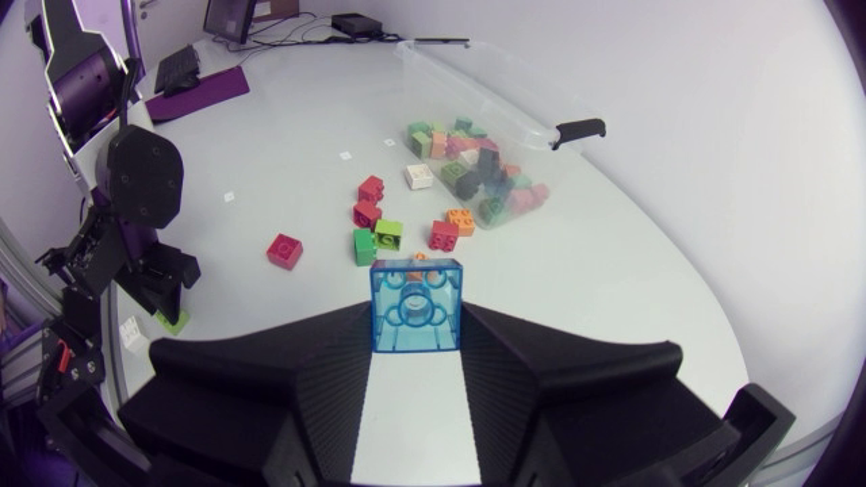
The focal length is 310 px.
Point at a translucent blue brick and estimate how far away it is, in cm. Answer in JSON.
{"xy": [421, 305], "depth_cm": 10.0}
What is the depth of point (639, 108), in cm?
45.9
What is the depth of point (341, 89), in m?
0.644
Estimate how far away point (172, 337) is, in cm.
25.1
